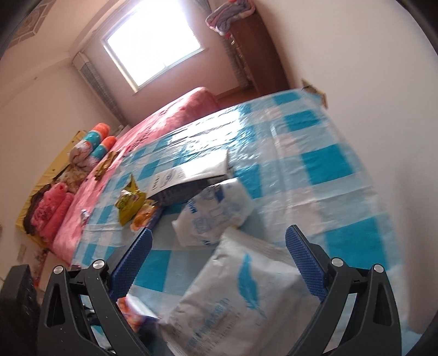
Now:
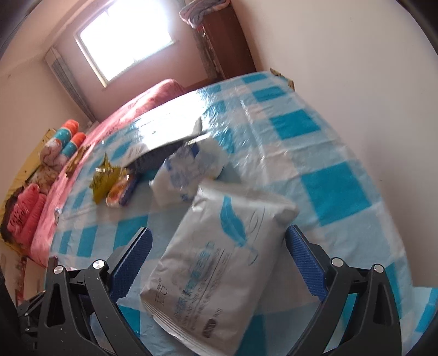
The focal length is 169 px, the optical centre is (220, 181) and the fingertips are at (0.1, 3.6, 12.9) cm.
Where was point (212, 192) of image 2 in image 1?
[233, 247]
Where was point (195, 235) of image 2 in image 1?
[212, 290]
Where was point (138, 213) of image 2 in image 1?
[161, 246]
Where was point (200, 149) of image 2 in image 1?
[225, 195]
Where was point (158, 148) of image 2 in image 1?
[184, 184]
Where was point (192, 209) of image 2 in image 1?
[213, 262]
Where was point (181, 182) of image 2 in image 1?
[204, 227]
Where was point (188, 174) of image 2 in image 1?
[212, 220]
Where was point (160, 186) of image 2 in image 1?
[183, 229]
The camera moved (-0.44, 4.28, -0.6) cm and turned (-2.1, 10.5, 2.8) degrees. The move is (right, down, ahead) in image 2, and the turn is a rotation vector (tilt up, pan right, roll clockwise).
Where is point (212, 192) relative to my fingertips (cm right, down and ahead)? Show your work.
In image 1: (233, 247)
Lens distortion: too large to triangulate
Depth ≈ 14.0 cm
Right of the camera = (x - centre x) × depth / focal length = (212 - 220) × 14.0 / 169 = -0.7 cm
Down from the camera = (y - centre y) × depth / focal length = (192 - 181) × 14.0 / 169 = 0.9 cm
Offset = (right, down, depth) - fingertips = (-0.7, 0.9, 14.0) - (0.1, 3.6, 12.9) = (-0.8, -2.7, 1.1) cm
Would the fingertips close on that exact spot? no
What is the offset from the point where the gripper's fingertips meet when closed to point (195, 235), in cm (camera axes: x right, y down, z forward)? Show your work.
In image 1: (212, 290)
Lens distortion: too large to triangulate
Depth ≈ 12.0 cm
Right of the camera ≈ -1.9 cm
Down from the camera ≈ 4.0 cm
Offset = (right, down, depth) - fingertips = (-1.9, 4.0, 12.0) - (0.1, 3.6, 12.9) = (-2.0, 0.4, -0.9) cm
Would the fingertips close on that exact spot? yes
